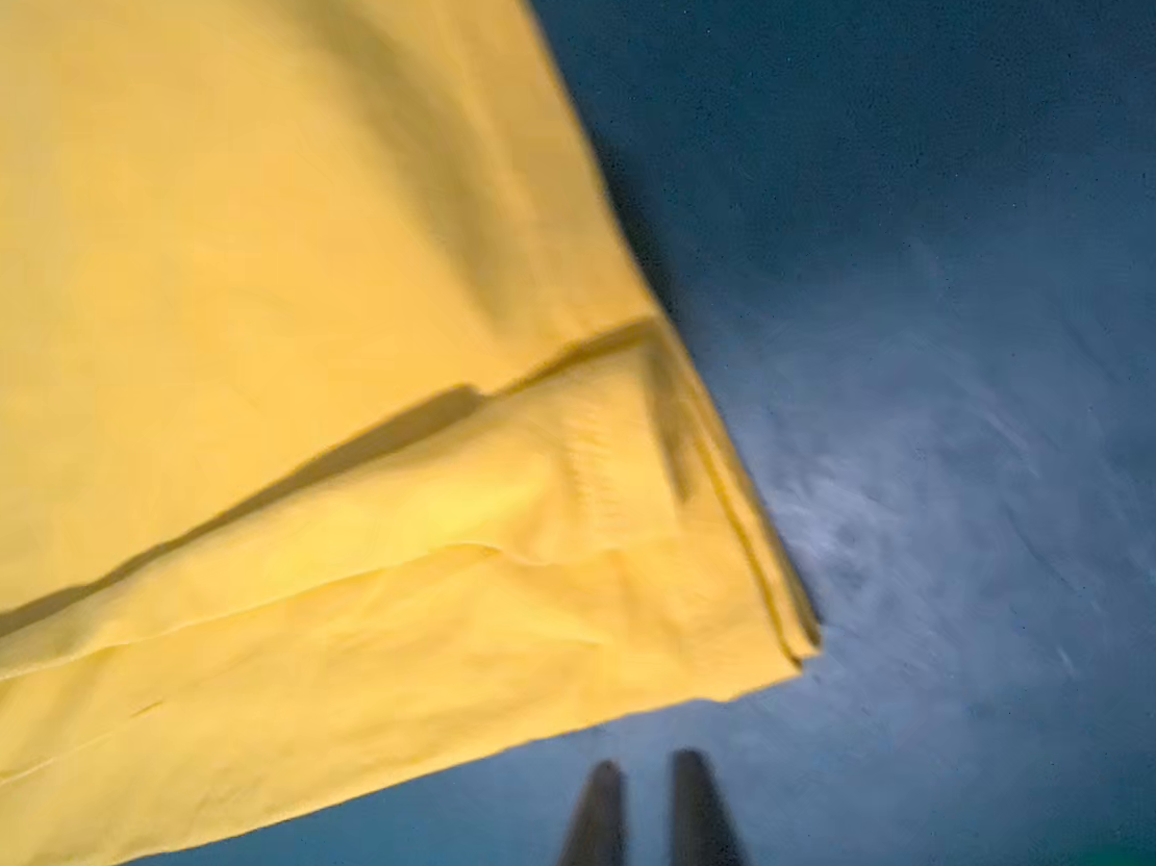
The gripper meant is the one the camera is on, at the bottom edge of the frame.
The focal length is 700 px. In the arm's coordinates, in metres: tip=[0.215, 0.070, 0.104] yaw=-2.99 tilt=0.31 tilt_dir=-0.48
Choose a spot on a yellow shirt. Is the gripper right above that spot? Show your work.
Yellow shirt: at (124, 225)
Going straight down, the gripper lands at: (707, 517)
Gap right in the picture ≈ -0.164 m
Gap up in the picture ≈ 0.066 m
Picture right, in the arm's axes = (cos(yaw), sin(yaw)) = (cos(-2.99), sin(-2.99)) = (-0.989, -0.151)
Picture up, in the arm's axes = (-sin(yaw), cos(yaw)) = (0.151, -0.989)
Move = gap right × picture right + gap up × picture up = -0.164 × (-0.989, -0.151) + 0.066 × (0.151, -0.989) = (0.172, -0.041) m
Target = tip + move = (0.215, 0.070) + (0.172, -0.041) = (0.387, 0.029) m
Length of the move = √(0.172² + (-0.041)²) = 0.177 m
Lined up (within 0.02 m)? 0.177 ≥ 0.02, so no
